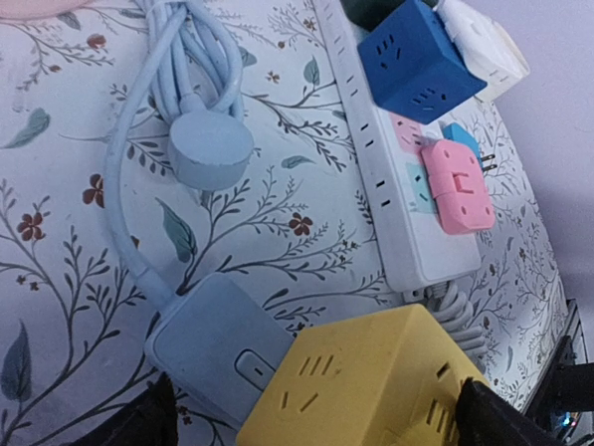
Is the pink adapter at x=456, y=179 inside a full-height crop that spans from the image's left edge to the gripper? no
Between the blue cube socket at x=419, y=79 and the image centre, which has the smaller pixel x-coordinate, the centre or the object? the centre
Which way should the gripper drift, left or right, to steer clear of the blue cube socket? left
